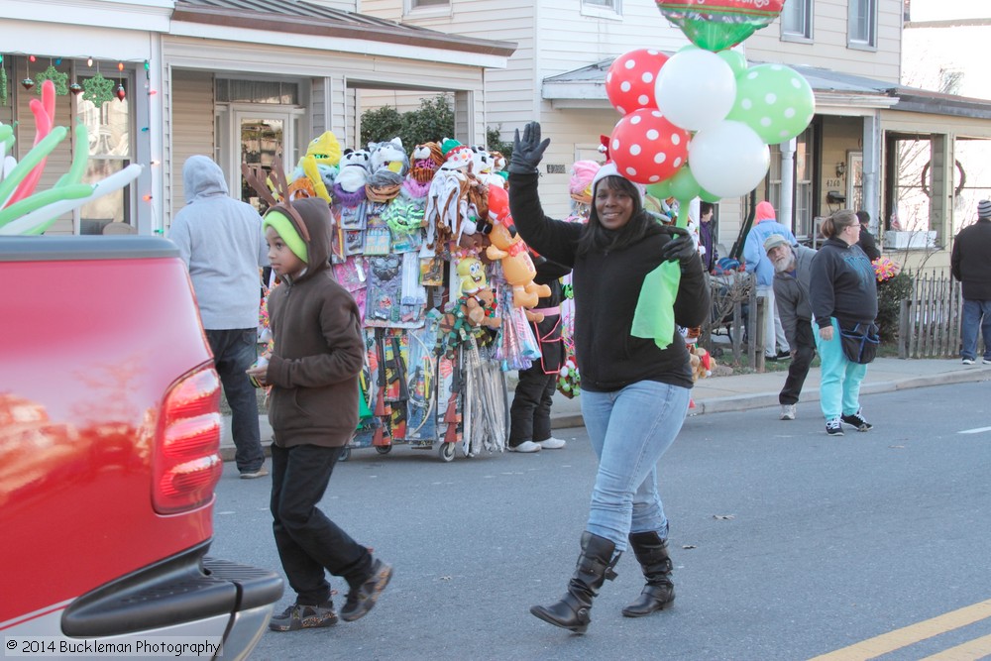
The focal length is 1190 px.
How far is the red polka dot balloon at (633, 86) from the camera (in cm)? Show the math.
Edges: (636, 49), (636, 110)
Physical span ≈ 26.9 cm
Span in pixels = 110 − 49 = 61 px
Distance = focal length × physical span ÷ span in pixels = 1190 × 26.9 ÷ 61 = 524.8 cm
